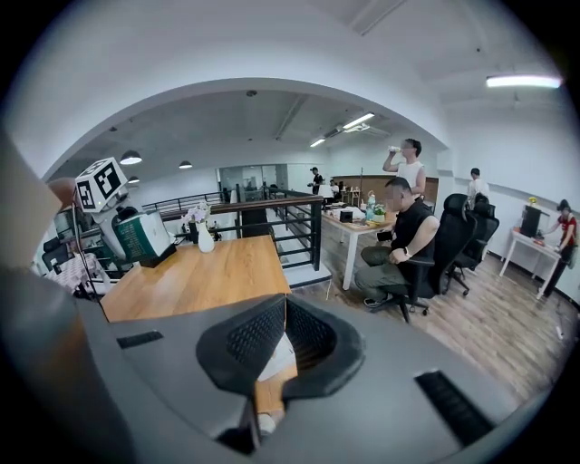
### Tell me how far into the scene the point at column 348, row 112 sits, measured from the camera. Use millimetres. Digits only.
3315

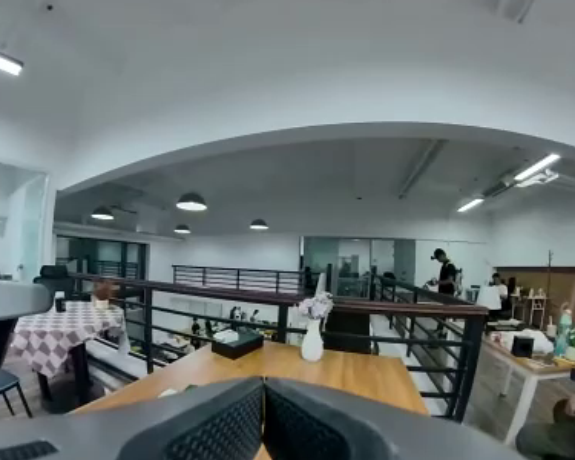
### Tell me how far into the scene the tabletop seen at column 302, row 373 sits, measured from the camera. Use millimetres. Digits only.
846

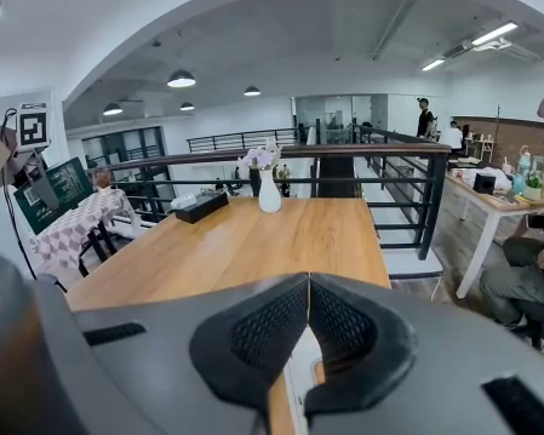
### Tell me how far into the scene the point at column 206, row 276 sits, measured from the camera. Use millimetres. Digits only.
555

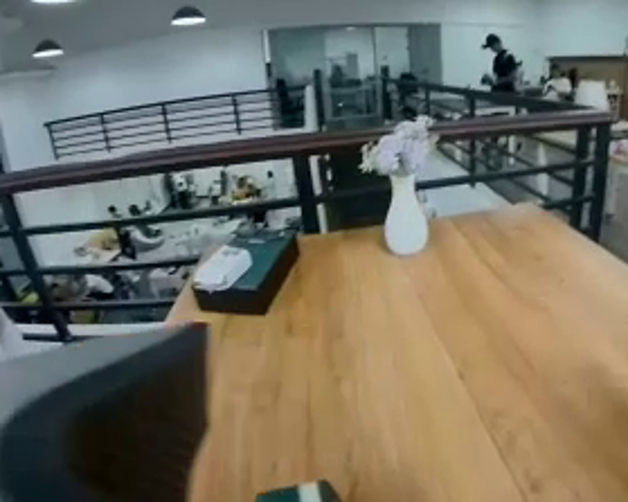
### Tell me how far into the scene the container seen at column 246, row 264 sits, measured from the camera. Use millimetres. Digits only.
750

